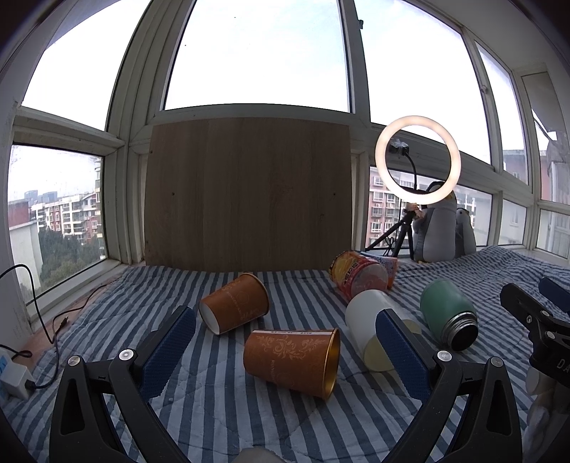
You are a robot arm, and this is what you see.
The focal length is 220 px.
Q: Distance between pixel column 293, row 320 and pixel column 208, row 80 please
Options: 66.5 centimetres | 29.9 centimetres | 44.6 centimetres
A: 66.5 centimetres
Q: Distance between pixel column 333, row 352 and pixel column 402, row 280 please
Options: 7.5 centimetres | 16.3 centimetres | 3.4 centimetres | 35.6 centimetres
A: 35.6 centimetres
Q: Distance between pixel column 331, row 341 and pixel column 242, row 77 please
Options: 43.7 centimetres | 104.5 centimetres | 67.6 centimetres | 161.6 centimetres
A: 67.6 centimetres
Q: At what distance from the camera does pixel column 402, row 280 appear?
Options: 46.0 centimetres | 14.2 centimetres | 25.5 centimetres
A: 46.0 centimetres
